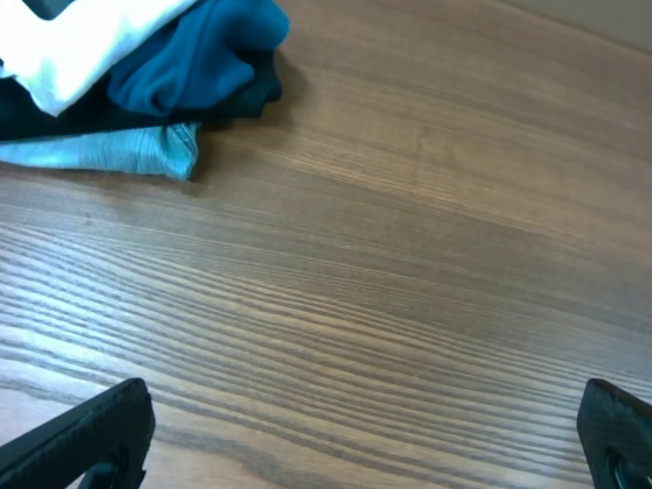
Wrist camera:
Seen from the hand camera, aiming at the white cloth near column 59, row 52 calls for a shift up.
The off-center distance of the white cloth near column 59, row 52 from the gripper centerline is twenty centimetres left.
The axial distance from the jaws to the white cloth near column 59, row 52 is twenty-three centimetres.
